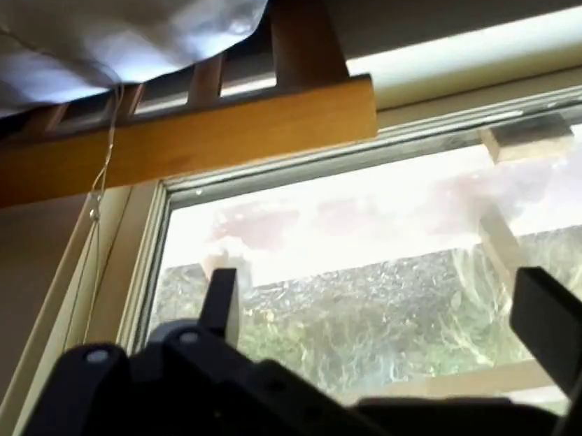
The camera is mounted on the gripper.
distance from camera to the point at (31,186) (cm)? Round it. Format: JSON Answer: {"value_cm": 51}
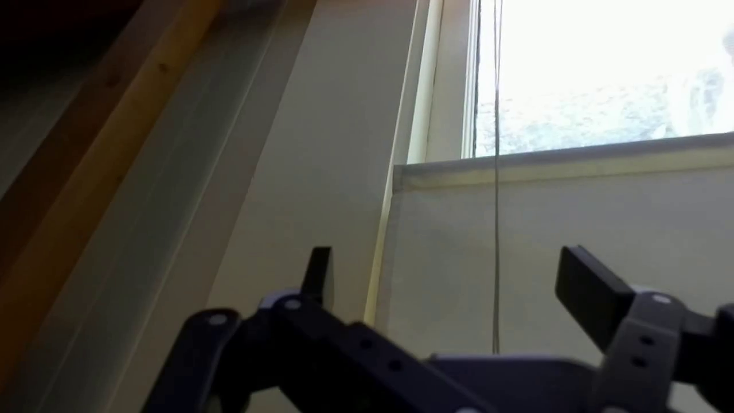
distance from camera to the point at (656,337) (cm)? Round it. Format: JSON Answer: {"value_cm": 9}
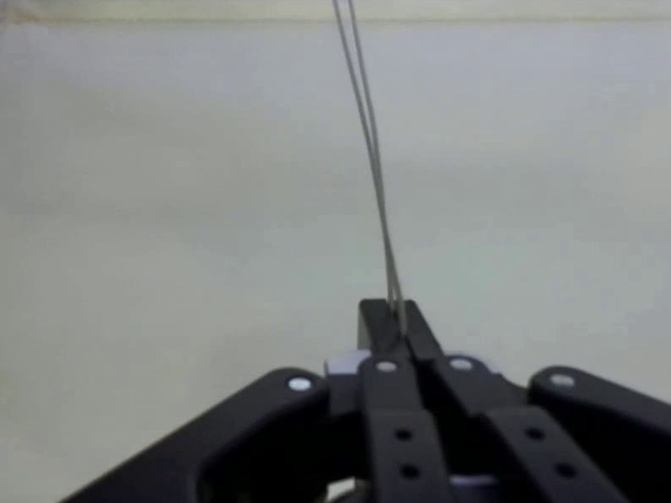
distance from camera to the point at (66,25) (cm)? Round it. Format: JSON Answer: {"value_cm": 26}
